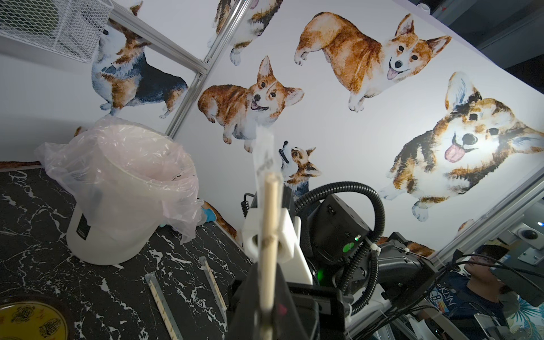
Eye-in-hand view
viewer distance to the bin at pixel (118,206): 31.7cm
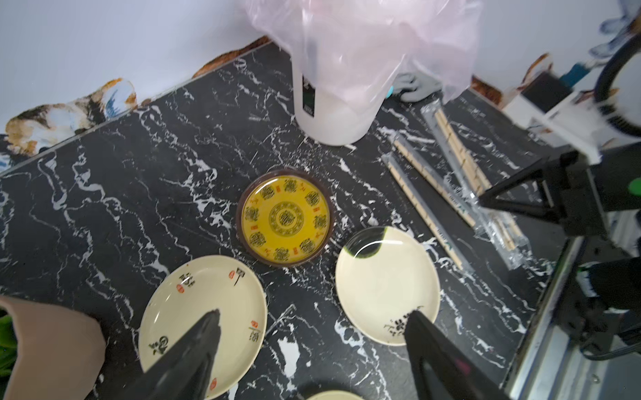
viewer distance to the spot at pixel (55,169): 35.5cm
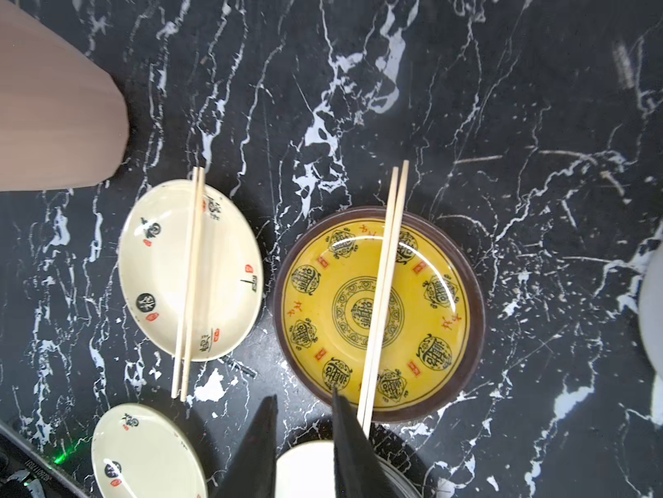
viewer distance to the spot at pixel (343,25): 20.4cm
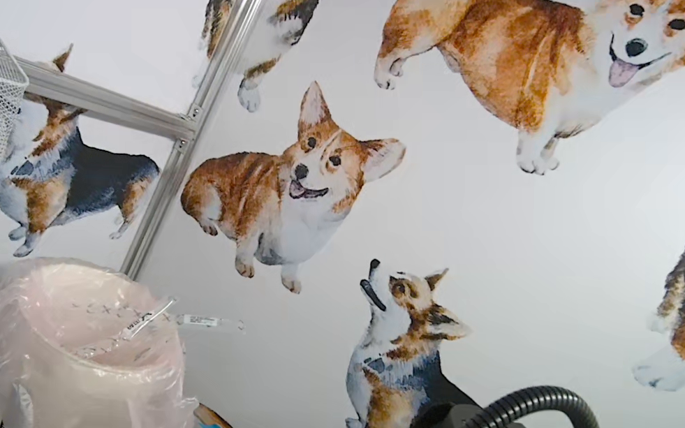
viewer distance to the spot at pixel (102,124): 71.9cm
